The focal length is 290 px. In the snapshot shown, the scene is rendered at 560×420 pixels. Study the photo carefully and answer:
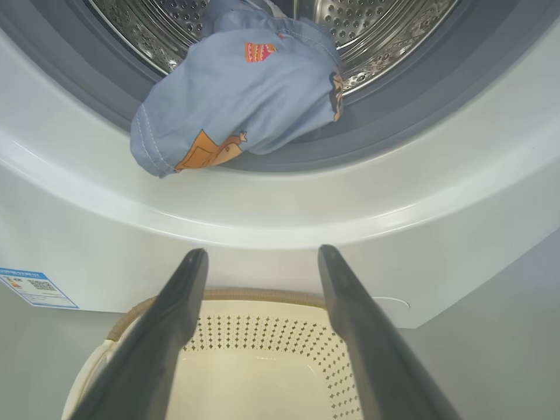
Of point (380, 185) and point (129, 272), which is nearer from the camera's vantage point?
point (380, 185)

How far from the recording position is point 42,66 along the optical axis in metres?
0.148

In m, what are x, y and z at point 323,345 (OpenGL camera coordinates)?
(0.054, -0.172, -0.362)

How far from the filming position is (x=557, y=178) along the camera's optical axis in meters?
0.184

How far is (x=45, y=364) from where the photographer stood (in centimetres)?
36.4

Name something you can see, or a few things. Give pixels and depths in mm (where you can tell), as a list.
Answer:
- steel drum (364, 23)
- clothes (241, 99): 146 mm

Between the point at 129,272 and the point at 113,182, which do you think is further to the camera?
the point at 129,272

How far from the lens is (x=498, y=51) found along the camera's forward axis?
0.472 ft

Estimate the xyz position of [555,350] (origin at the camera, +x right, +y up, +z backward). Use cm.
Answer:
(43.6, -22.3, -44.4)

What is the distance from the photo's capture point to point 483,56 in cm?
15.1

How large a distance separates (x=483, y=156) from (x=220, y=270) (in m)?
0.237

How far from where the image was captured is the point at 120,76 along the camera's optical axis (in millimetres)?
182

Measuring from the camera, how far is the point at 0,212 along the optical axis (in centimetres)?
21.6

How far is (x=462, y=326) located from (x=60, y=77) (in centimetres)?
57.5

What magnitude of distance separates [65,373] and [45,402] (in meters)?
0.036

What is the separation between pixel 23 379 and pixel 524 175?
0.582m

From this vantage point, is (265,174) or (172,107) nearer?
(172,107)

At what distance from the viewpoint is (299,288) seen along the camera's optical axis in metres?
0.310
